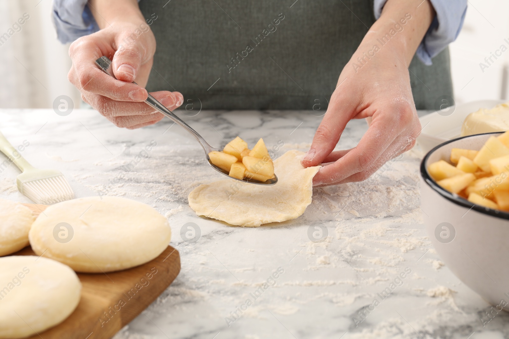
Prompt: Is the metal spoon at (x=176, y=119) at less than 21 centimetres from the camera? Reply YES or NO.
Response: NO

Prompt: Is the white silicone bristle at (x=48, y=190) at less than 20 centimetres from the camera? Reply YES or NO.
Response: NO

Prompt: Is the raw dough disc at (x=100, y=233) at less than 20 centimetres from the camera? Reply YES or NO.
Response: NO

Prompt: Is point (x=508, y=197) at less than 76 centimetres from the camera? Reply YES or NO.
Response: YES

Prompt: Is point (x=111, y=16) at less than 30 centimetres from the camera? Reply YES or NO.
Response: NO

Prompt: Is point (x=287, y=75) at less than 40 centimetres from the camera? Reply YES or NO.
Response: NO

